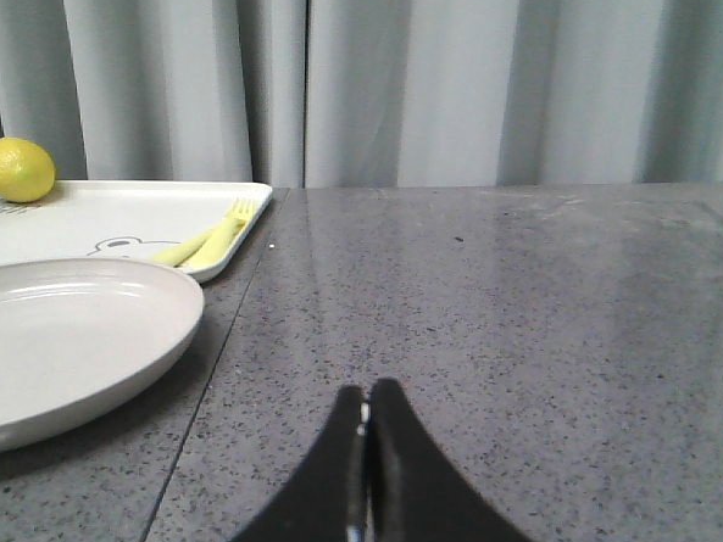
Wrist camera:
The distance between the camera and the tray near 112,217 comes out to 23 in.
In this photo, of the plate near 64,344 and the surface at 454,268, the more distant one is the surface at 454,268.
The vector from the plate near 64,344 to the tray near 112,217 has a length of 10 in.
The camera sees the pale yellow fork near 210,239 at a depth of 19 in.
From the viewpoint of this photo, the surface at 365,309 is 16 in away.
